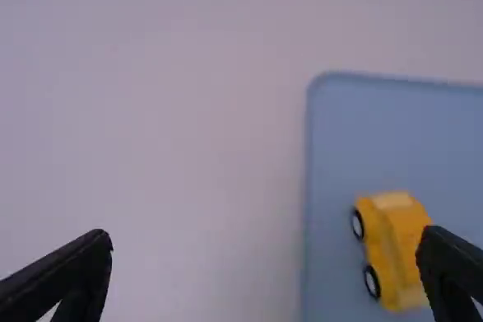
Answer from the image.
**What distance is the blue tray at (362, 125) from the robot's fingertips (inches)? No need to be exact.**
11 inches

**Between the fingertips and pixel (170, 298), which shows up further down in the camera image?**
pixel (170, 298)

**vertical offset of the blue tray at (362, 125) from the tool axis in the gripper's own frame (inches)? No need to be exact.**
3 inches down

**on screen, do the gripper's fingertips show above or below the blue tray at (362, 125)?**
below

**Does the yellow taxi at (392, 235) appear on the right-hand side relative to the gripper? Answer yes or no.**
yes

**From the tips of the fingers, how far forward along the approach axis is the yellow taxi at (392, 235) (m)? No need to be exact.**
0.12 metres

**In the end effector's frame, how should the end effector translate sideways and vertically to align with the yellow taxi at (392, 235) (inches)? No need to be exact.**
4 inches right, then 4 inches down

